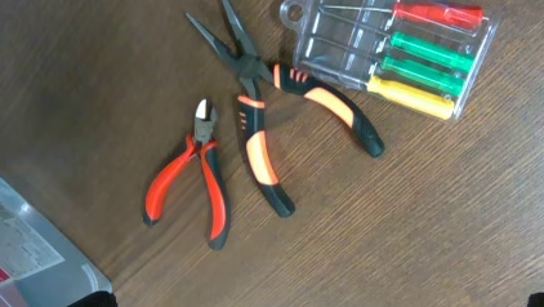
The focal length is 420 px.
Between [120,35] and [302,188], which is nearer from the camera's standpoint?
[302,188]

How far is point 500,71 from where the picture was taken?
25.0 cm

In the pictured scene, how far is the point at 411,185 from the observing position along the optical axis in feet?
0.914

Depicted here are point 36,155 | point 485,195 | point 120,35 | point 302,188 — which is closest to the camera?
point 485,195

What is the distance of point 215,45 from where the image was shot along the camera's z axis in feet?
0.998

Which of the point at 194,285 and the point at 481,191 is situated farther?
the point at 194,285

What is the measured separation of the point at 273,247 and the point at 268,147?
7.6cm

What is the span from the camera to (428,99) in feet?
0.811

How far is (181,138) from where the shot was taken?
0.333 m

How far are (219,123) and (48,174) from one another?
17.0 centimetres

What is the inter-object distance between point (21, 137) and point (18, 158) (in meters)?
0.019

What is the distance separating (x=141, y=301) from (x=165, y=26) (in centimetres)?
22.8

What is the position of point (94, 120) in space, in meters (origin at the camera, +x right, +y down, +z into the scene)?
(-0.142, -0.027, 0.358)

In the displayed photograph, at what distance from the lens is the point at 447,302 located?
0.281 m

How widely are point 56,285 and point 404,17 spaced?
32.2cm

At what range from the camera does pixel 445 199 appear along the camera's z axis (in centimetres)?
27.2

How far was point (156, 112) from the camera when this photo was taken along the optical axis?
1.107 ft

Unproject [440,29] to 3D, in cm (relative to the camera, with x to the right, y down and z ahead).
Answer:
(10.6, -7.8, 25.3)

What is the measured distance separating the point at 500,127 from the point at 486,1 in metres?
0.079

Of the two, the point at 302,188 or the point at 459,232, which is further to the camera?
the point at 302,188

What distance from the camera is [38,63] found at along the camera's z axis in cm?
36.9

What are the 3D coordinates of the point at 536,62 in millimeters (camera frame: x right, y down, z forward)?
(165, -57, 242)

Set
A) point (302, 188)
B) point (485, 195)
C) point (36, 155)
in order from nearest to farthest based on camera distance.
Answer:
point (485, 195) < point (302, 188) < point (36, 155)
